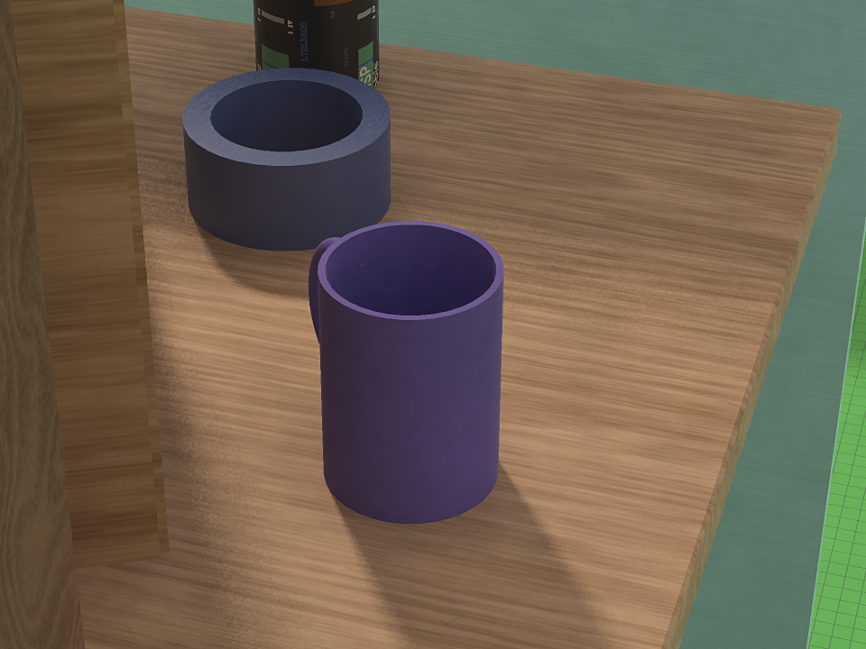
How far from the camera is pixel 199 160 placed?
103.4cm

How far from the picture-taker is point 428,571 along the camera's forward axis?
0.84m

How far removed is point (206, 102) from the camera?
1.07 metres

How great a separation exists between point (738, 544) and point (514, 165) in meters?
0.55

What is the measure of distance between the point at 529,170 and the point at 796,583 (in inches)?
22.74

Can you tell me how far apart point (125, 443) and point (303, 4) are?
1.249 ft

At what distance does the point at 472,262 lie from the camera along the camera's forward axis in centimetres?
86.4

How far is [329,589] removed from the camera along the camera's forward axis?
0.83 meters

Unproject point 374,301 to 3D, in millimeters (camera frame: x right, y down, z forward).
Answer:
(-24, -10, 883)

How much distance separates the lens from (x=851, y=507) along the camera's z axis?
82.28 inches

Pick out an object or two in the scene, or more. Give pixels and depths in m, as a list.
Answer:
- mug (409,370): 0.821 m

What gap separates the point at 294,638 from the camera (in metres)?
0.81

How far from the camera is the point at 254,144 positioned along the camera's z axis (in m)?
1.10

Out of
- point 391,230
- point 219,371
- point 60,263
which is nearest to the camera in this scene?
point 60,263

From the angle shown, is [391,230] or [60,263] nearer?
[60,263]

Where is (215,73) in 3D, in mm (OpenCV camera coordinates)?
(-123, -142, 1198)

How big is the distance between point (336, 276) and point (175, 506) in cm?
11.7

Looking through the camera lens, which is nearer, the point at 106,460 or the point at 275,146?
the point at 106,460
